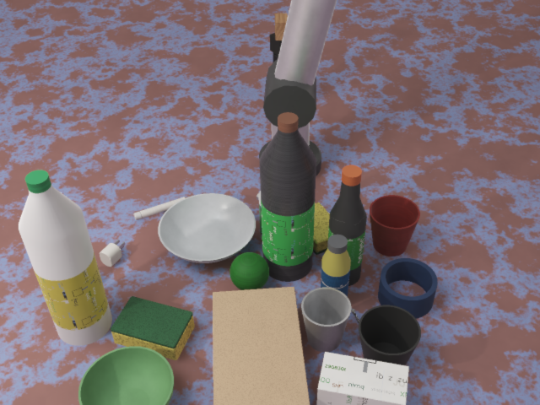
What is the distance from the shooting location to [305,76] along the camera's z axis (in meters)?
1.195

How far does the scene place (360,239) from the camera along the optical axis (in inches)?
42.02

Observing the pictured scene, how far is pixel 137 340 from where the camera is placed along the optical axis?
1.024 m

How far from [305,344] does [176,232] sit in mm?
334

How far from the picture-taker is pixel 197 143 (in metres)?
1.447

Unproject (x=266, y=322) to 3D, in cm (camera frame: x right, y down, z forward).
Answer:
(-0.6, 18.3, 100.6)

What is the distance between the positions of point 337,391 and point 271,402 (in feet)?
0.303

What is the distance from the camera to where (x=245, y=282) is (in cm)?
108.8

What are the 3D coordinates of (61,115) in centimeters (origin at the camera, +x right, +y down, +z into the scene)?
(-48.3, -20.2, 153.6)

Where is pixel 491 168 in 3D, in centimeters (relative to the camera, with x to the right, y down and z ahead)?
(45.9, -7.1, 136.5)

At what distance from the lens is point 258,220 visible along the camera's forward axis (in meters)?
1.260

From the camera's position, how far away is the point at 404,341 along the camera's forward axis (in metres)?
1.015

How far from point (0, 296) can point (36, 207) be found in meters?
0.325

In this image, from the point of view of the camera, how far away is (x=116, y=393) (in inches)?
38.63

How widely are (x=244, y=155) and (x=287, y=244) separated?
1.241 ft

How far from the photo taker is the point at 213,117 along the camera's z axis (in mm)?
1518

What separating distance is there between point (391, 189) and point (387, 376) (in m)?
0.493

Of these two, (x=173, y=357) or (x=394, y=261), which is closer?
(x=173, y=357)

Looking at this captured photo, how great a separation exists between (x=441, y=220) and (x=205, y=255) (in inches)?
17.72
